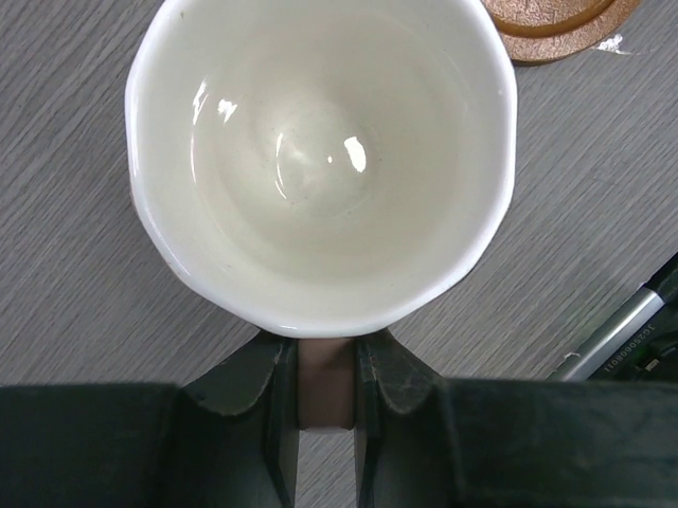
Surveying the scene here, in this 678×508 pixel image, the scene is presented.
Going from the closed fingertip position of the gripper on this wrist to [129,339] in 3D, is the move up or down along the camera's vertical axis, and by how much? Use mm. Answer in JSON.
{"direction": "down", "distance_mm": 24}

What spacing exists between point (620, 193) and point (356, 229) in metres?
0.168

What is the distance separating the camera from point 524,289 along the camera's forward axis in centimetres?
23.2

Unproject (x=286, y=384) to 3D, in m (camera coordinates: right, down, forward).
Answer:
(-0.010, 0.025, 0.086)

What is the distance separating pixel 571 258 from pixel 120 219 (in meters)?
0.221

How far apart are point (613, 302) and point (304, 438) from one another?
0.176 meters

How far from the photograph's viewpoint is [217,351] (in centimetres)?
23.0

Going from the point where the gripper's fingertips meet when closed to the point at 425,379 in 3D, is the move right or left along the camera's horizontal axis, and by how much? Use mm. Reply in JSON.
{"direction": "right", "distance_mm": 20}

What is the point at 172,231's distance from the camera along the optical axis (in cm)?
10.0

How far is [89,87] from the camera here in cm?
20.3

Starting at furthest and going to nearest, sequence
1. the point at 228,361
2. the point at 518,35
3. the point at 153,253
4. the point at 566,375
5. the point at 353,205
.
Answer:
the point at 566,375 → the point at 153,253 → the point at 518,35 → the point at 353,205 → the point at 228,361

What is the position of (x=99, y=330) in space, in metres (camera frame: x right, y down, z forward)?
(-0.120, 0.038, 0.225)

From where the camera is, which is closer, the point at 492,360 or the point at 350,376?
the point at 350,376

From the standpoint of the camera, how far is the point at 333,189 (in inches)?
5.06

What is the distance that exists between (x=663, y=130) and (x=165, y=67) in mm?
228

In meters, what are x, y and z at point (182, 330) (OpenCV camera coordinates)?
(-0.078, 0.038, 0.227)

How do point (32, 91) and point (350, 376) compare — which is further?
point (32, 91)

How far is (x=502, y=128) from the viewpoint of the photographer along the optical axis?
9.6 centimetres

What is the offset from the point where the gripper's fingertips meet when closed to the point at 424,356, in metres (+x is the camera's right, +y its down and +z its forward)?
(0.048, 0.034, 0.087)

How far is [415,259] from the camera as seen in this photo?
108 millimetres

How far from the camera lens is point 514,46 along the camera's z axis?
19.7 cm

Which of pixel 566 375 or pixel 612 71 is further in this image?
pixel 566 375

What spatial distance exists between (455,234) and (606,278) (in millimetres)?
170

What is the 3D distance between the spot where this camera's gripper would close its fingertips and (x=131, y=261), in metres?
0.120

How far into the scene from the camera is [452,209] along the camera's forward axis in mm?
106

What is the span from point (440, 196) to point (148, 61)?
7.0 centimetres

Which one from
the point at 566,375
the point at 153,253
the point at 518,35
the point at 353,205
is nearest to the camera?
the point at 353,205
